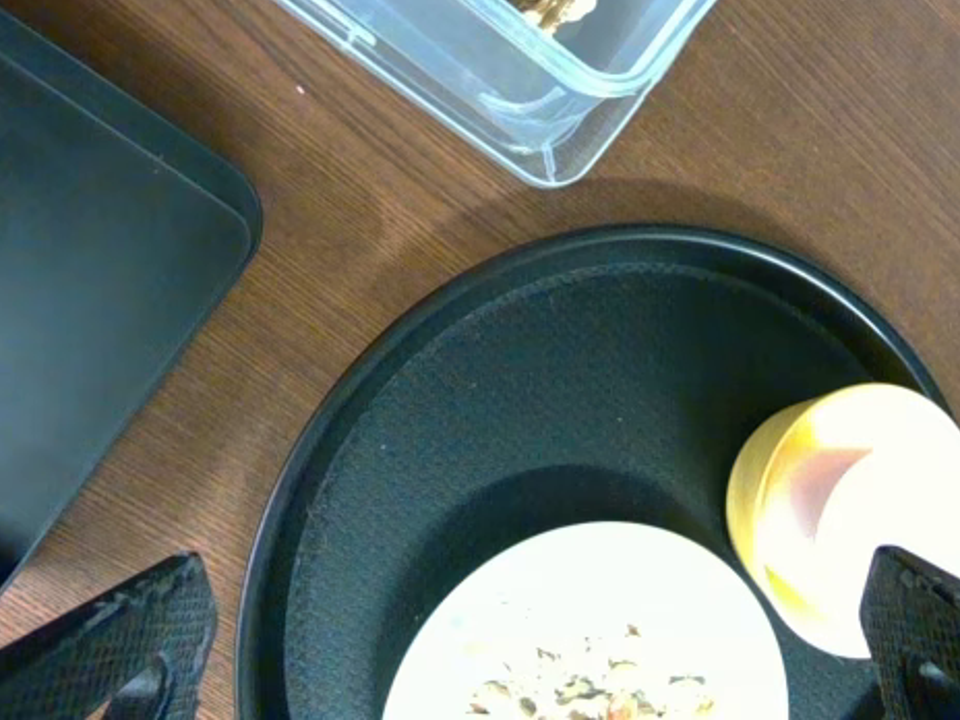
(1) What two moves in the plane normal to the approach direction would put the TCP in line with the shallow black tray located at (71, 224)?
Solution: 18.4 cm left / 0.1 cm up
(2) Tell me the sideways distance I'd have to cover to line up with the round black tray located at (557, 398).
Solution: 0.7 cm right
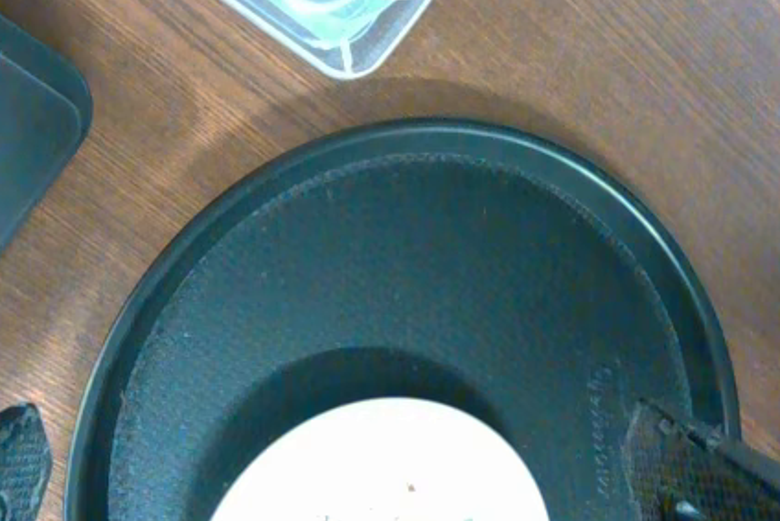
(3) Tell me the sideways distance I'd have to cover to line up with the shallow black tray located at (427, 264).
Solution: 4.6 cm right
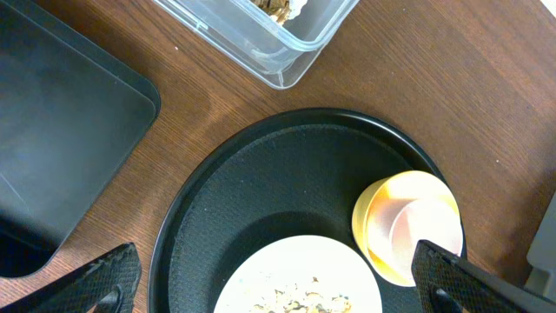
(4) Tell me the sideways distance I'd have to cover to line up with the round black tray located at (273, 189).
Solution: 0.6 cm left
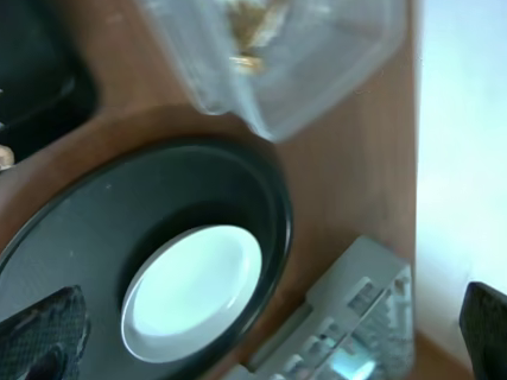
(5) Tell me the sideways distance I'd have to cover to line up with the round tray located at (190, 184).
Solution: 9.2 cm left
